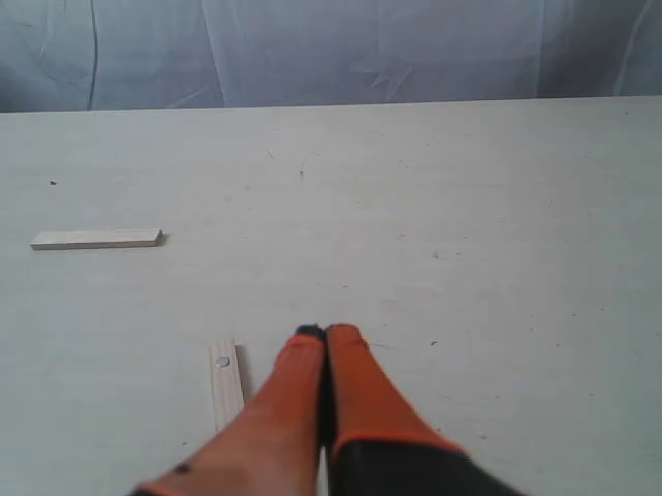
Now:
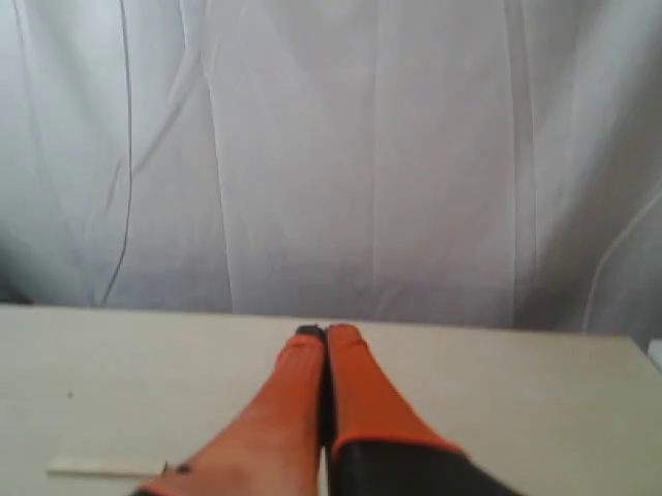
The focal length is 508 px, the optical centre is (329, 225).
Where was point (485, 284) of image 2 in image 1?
[506, 51]
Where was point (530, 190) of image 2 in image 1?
out of view
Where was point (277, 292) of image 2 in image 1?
[272, 84]
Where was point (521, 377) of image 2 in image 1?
[547, 129]
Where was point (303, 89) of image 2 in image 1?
out of view
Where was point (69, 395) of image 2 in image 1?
[51, 175]
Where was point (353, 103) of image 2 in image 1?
out of view
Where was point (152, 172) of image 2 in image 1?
out of view
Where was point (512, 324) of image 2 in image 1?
[534, 98]
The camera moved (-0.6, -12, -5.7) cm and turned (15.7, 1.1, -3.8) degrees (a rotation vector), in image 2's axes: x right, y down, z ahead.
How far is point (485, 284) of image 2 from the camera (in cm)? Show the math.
Same point in image 1: (506, 51)
Lens distortion: small
Without the rotation = (506, 51) rotated by (-15.7, -1.1, 3.8) degrees = (493, 208)
Parallax in y = 208 - 284 = -76 px
Pixels from centre = 208 - 225 = -17 px
Depth = (focal length · move down - pixels from centre · move ahead) / parallax = (508 · (-12) - (-17) · (-5.7)) / (-76) = (-6096 - 96.9) / (-76) = -6192.9 / (-76) = 81.5 cm
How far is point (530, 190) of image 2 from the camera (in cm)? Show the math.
Same point in image 1: out of view, so can't triangulate
Estimated depth ≈ 76.1 cm
